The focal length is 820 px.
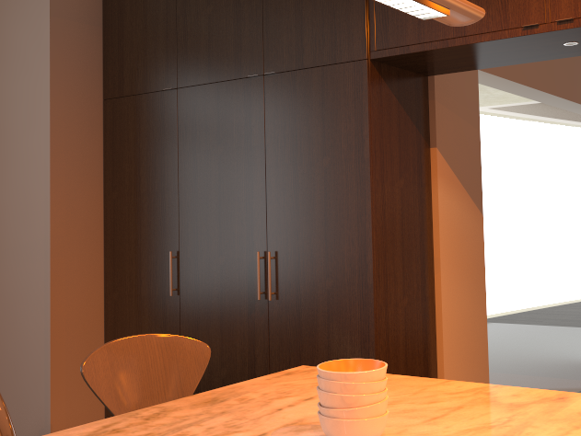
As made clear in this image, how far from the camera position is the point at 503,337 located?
9.19 meters

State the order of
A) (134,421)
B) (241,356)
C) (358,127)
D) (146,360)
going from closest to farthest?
(134,421) → (146,360) → (358,127) → (241,356)

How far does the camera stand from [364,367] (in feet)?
5.48

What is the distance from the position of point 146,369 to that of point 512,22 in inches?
88.6

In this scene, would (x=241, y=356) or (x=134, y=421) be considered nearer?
(x=134, y=421)

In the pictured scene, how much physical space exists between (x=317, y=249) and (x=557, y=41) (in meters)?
1.53

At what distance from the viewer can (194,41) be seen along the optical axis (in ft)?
15.2

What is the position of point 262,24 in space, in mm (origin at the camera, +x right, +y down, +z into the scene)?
(-149, -1041, 4339)

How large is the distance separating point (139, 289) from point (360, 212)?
63.3 inches

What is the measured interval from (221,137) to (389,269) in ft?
3.96

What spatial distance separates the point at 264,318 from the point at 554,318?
24.0 ft

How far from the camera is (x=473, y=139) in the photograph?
483cm

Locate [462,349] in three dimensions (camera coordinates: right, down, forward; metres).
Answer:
(0.97, 0.74, 4.63)

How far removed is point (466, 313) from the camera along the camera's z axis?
184 inches

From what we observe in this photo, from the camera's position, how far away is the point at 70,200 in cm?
491

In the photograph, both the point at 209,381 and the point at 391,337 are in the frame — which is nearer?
the point at 391,337

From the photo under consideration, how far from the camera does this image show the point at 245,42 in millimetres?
4411

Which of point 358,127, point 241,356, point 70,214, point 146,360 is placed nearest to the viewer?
point 146,360

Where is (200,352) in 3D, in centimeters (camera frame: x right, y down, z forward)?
(-26, 38, 237)

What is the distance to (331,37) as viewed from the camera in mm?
4074

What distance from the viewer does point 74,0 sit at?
494 cm

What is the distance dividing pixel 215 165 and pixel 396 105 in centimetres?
107

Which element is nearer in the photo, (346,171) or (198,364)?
(198,364)
